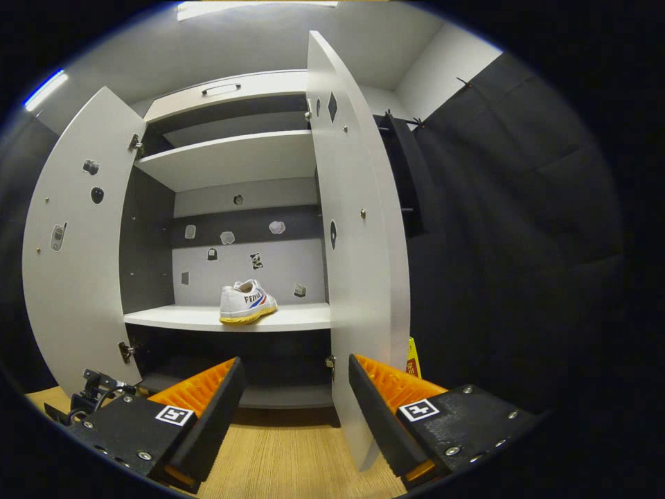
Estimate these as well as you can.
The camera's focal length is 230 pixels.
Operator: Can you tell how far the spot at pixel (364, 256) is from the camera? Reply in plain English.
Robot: Approximately 176 mm.
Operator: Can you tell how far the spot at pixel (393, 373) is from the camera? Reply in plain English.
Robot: Approximately 109 mm.
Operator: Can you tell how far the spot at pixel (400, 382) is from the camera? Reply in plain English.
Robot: Approximately 99 mm.
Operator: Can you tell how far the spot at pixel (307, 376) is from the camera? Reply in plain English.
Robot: Approximately 458 mm.
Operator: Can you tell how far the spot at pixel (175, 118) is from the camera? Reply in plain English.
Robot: Approximately 420 mm.
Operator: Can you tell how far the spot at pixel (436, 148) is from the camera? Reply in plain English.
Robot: Approximately 959 mm.
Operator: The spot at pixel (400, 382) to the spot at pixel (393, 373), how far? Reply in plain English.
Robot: Roughly 11 mm.
